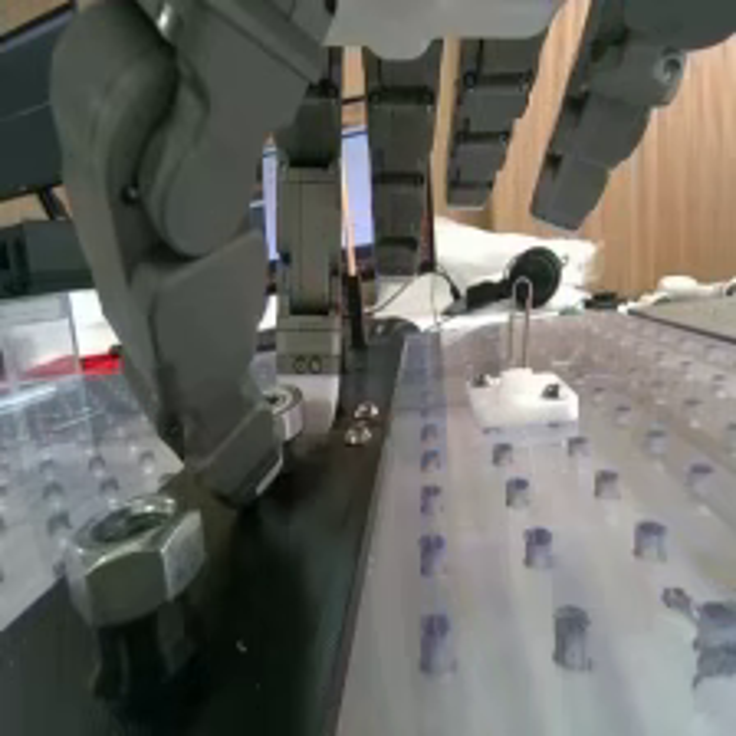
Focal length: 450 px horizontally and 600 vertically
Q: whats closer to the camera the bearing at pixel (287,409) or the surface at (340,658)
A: The surface at (340,658)
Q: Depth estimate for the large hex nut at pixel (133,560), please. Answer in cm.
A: ~6.8 cm
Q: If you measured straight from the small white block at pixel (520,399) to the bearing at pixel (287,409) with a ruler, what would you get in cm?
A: ~9.1 cm
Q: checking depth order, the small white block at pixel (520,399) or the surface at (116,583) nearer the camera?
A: The surface at (116,583)
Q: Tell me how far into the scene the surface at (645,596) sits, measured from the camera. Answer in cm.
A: ~8.5 cm
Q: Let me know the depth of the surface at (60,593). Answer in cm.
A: ~9.7 cm
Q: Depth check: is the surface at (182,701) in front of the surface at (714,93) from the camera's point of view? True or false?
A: True
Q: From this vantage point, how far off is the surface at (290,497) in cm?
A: ~12.4 cm
